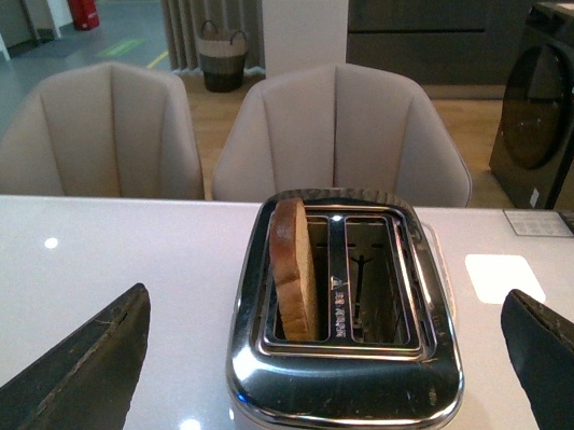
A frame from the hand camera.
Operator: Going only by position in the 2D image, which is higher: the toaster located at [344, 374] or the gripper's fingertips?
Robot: In the 2D image, the gripper's fingertips appear higher than the toaster located at [344, 374].
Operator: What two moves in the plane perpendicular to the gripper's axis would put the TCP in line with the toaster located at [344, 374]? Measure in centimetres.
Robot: Shift 2.4 cm to the right and 14.3 cm down.
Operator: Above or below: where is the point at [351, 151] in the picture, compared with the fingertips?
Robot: The point at [351, 151] appears above the fingertips in the picture.
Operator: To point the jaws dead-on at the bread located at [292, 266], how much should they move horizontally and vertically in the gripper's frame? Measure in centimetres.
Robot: To line the gripper up with the bread located at [292, 266] in its own frame, it should move 0.7 cm to the left and 10.8 cm down.
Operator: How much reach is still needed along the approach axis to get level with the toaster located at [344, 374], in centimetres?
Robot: 9.3 cm more.
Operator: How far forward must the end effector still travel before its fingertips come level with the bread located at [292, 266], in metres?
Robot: The bread located at [292, 266] is 0.150 m ahead.
